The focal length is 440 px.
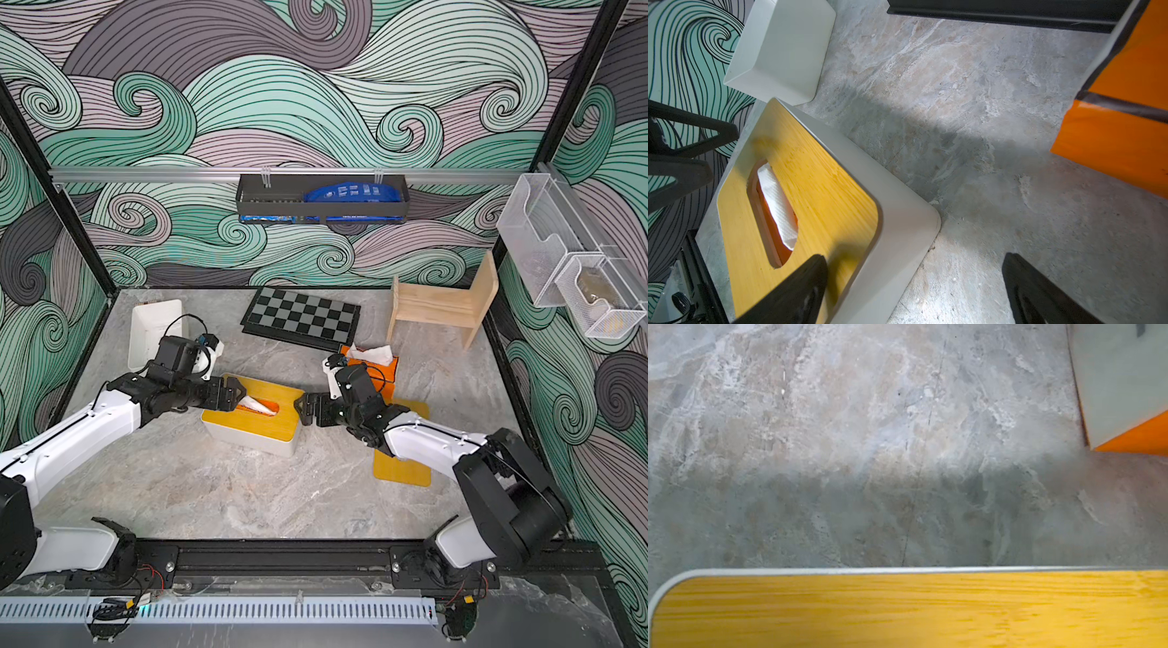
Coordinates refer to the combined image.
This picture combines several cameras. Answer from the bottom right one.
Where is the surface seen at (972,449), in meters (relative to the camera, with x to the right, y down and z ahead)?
(0.035, -0.018, 0.277)

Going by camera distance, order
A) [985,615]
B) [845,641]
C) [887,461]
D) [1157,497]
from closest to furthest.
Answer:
1. [845,641]
2. [985,615]
3. [887,461]
4. [1157,497]

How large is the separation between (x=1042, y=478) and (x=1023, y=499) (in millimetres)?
21

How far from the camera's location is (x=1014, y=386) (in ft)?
1.00

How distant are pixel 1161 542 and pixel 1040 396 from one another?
0.12 meters

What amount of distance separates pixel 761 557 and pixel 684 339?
0.361 ft

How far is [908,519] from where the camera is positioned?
246mm

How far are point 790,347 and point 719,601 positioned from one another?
0.525 ft

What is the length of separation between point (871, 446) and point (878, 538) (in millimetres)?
48

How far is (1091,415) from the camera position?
312 millimetres

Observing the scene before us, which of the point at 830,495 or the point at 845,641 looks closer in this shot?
the point at 845,641

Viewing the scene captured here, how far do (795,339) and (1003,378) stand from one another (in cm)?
12.9

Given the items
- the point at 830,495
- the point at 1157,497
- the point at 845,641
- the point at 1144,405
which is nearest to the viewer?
the point at 845,641

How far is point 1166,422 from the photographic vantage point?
287 mm

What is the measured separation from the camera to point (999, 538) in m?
0.27

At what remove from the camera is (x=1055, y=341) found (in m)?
0.33

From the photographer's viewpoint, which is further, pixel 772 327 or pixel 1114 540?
pixel 1114 540

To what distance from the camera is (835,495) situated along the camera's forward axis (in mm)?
231

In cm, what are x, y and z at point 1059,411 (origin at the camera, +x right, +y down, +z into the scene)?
(9.2, -4.1, 31.4)

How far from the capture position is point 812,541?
21.9 cm

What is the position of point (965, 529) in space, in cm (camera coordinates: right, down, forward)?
(3.1, 2.4, 25.9)

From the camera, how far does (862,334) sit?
0.876 ft

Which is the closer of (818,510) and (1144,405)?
(818,510)
